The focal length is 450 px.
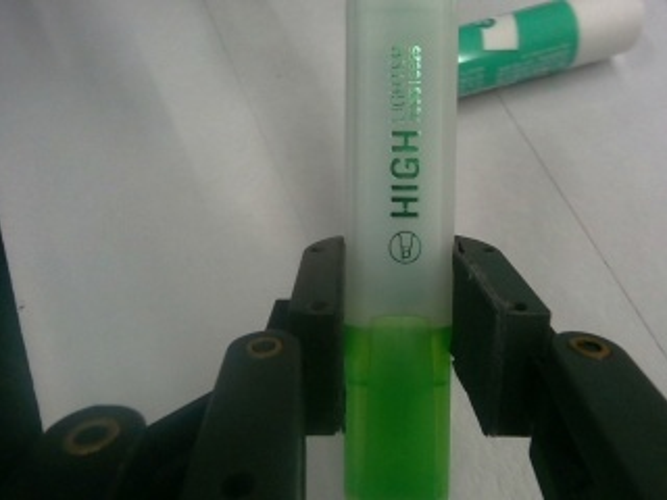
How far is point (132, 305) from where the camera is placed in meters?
0.167

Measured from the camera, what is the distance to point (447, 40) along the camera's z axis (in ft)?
0.271

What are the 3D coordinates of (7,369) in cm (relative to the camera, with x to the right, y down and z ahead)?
(-19.0, 7.0, 27.3)

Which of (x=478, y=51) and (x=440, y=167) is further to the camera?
(x=478, y=51)

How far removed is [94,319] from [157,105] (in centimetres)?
8.9

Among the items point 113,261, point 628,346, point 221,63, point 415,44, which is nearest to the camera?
point 415,44

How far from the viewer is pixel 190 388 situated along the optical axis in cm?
15.6

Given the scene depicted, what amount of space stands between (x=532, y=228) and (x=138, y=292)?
14.5 cm

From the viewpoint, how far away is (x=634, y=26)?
156mm

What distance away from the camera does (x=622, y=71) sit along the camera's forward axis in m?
0.174

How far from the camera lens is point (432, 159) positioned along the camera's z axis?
0.268ft

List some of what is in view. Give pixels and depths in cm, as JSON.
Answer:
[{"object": "pale green highlighter", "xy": [401, 126], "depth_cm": 8.2}]

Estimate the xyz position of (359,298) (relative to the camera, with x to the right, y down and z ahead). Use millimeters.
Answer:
(5, 9, 84)

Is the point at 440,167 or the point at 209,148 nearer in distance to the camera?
the point at 440,167

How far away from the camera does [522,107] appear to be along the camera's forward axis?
0.173 m

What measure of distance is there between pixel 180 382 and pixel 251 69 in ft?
0.415

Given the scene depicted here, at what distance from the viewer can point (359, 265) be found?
84mm

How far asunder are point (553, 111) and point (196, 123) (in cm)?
14.2
